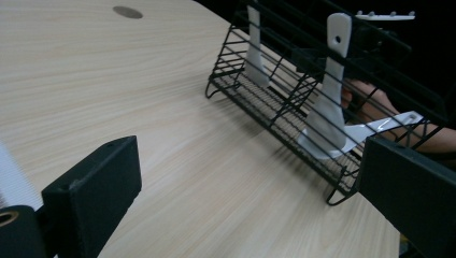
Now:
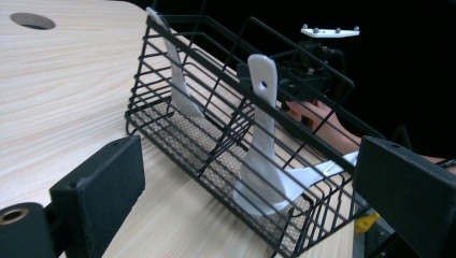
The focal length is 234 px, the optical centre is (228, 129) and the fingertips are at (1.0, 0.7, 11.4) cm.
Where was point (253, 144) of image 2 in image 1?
[322, 92]
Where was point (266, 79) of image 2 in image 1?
[341, 33]
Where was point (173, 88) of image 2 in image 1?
[245, 61]
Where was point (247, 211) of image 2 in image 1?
[313, 153]
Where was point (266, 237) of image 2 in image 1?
[327, 175]
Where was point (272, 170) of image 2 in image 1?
[338, 115]
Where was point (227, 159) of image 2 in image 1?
[291, 118]
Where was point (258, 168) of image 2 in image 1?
[326, 113]
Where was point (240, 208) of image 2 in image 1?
[306, 151]
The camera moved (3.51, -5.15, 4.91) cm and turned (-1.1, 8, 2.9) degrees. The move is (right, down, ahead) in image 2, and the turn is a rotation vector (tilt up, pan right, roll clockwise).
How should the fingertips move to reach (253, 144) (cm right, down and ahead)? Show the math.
Match in image 1: (322, 92)
Lens distortion: small
With the camera's turn undone = (322, 92) rotated by (1.1, -8, -2.9) degrees = (284, 85)
Parallax in y = 85 - 144 = -59 px
Pixels from centre = 85 - 129 = -44 px
Depth = (focal length · move down - pixels from centre · move ahead) / parallax = (234 · (-5.15) - (-44) · 4.91) / (-59) = (-1205.1 - (-216.04)) / (-59) = -989.06 / (-59) = 16.8 cm
Right of the camera = (x - centre x) · depth / focal length = (253 - 228) · 16.8 / 234 = 1.8 cm
Down from the camera = (y - centre y) · depth / focal length = (144 - 129) · 16.8 / 234 = 1.1 cm
From the fingertips = (right, down, depth) - fingertips = (1.8, 1.1, 16.8) - (1.0, 0.7, 11.4) = (0.8, 0.4, 5.4) cm
If I closed now, would that point be between the fingertips? no
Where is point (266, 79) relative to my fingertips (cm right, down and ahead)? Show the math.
Match in image 1: (341, 33)
Lens distortion: small
With the camera's turn undone = (341, 33) rotated by (1.1, -8, -2.9) degrees = (299, 28)
Parallax in y = 28 - 79 = -51 px
Pixels from centre = 28 - 129 = -101 px
Depth = (focal length · move down - pixels from centre · move ahead) / parallax = (234 · (-5.15) - (-101) · 4.91) / (-51) = (-1205.1 - (-495.91)) / (-51) = -709.19 / (-51) = 13.9 cm
Right of the camera = (x - centre x) · depth / focal length = (266 - 228) · 13.9 / 234 = 2.3 cm
Down from the camera = (y - centre y) · depth / focal length = (79 - 129) · 13.9 / 234 = -3.0 cm
From the fingertips = (right, down, depth) - fingertips = (2.3, -3.0, 13.9) - (1.0, 0.7, 11.4) = (1.3, -3.7, 2.5) cm
If I closed now, would that point be between the fingertips? no
